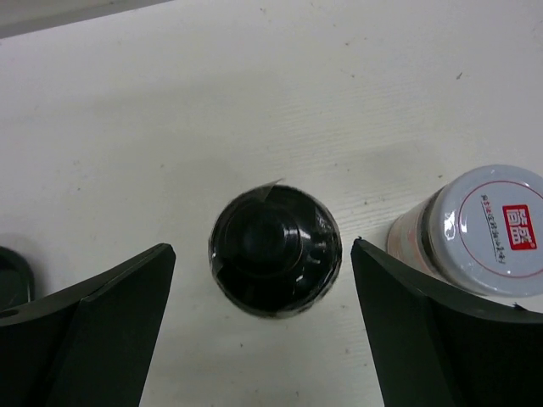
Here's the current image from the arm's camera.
Distance of the black-capped bottle near (273, 253) from the lens (centimeters)? 12.8cm
Depth to point (119, 19), please. Give it in centimeters. 30.7cm
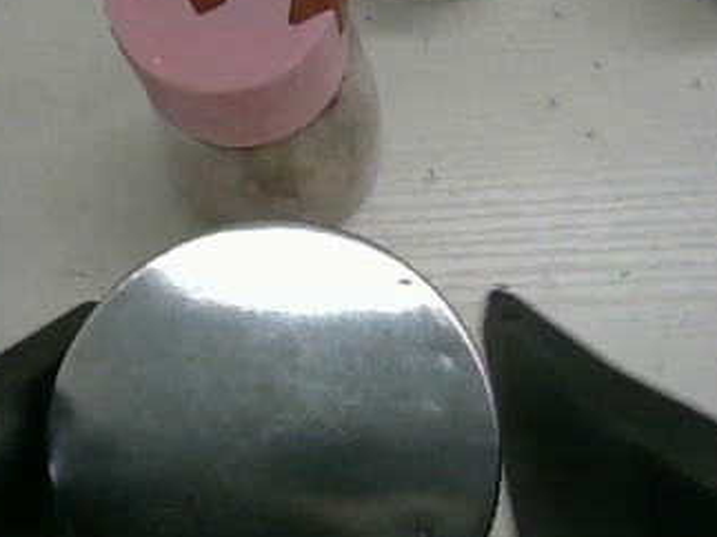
Distance of the pink-capped jar near (247, 43) from the lens (centimeters)? 16.1cm
Depth to point (380, 487), please. Give it in centimeters. 10.0cm
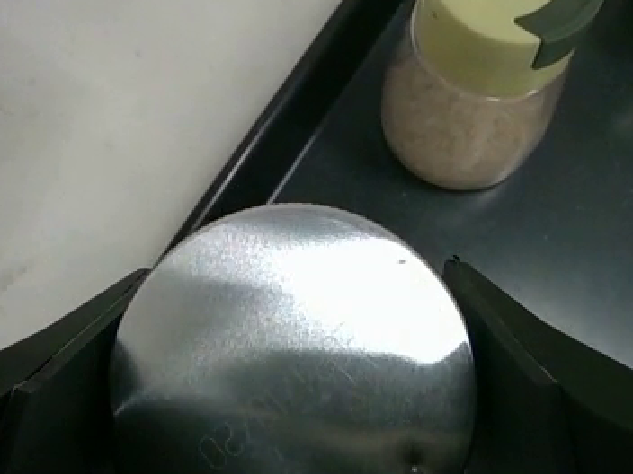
Distance of the silver-capped jar near (292, 399) from the lens (centimeters)? 10.3cm
Depth to the yellow-capped jar near (490, 42), please. Give it in centimeters. 17.4cm
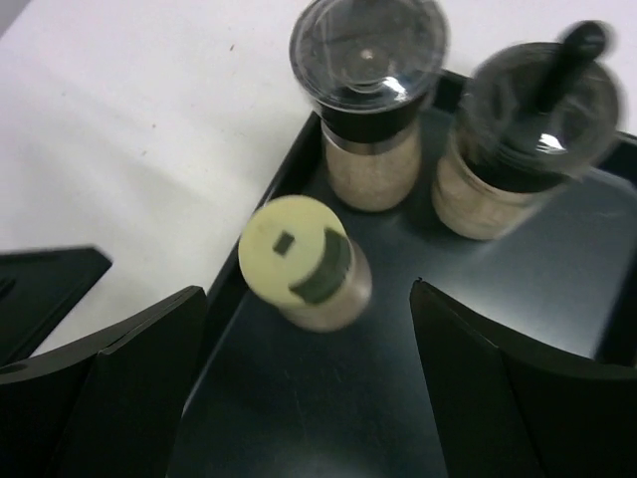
Distance of the yellow-capped jar near (299, 261) from the lens (centimeters)? 16.0cm
Depth to the black-capped jar near (368, 100), please. Give it in centimeters. 14.7cm
